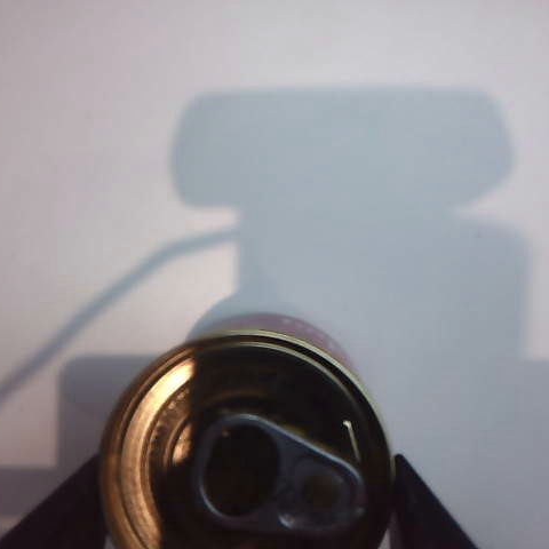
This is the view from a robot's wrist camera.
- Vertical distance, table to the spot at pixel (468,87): 0.0 centimetres
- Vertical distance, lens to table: 13.8 centimetres
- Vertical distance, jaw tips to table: 4.5 centimetres
